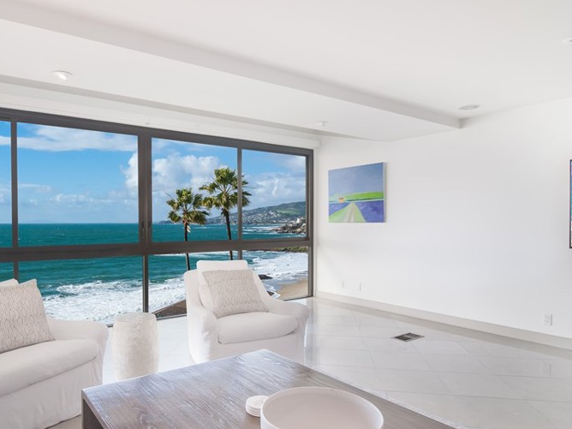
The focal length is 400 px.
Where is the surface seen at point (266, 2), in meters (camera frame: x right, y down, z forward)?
(-0.12, -1.14, 2.20)

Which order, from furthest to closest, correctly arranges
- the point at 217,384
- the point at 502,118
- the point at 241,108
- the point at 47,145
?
the point at 47,145
the point at 502,118
the point at 241,108
the point at 217,384

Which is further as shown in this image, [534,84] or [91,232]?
[91,232]

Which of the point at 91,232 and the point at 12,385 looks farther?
the point at 91,232

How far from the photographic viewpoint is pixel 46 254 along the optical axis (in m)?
3.68

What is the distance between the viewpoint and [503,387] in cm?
305

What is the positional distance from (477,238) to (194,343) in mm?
3355

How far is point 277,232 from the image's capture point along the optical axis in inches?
307

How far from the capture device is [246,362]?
2045mm

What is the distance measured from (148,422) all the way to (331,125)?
149 inches

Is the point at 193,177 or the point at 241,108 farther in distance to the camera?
the point at 193,177

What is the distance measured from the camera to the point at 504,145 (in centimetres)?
456

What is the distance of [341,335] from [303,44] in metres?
2.92

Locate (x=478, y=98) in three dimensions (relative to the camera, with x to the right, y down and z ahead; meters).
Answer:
(1.80, -1.09, 4.11)

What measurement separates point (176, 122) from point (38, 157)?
5543mm

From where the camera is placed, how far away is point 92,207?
8.78m

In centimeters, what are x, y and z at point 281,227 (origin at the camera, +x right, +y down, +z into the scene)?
(-13, 26, 776)

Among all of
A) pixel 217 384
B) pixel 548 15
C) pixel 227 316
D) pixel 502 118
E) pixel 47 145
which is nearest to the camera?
pixel 217 384

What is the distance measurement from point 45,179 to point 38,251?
5393 millimetres

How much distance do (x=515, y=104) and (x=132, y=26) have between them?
3.75 m

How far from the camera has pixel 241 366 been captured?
1.98 meters

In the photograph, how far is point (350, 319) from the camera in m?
4.97

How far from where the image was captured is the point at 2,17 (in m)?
1.99
